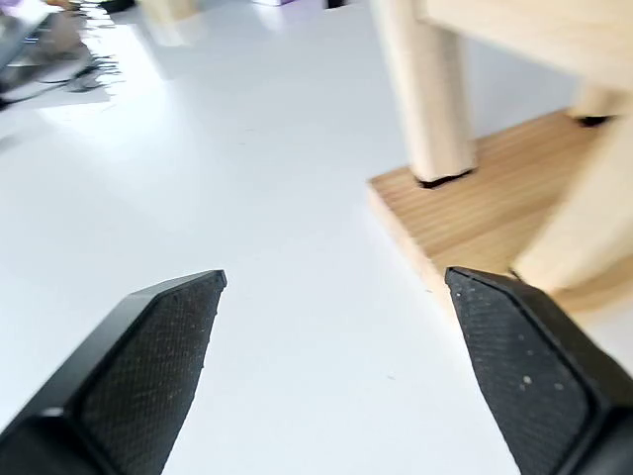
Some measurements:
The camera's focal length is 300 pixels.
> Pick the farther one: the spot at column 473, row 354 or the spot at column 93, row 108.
The spot at column 93, row 108.
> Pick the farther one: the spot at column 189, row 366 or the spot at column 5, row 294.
The spot at column 5, row 294.
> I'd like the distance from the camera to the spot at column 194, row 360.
8.2 cm.
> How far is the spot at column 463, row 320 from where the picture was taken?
9.1 cm.
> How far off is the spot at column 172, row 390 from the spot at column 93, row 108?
58.0 cm.
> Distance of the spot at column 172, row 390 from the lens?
7.2 cm.
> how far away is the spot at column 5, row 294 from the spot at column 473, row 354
35.2 cm.
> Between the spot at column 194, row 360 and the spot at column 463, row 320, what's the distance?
7.9 cm.
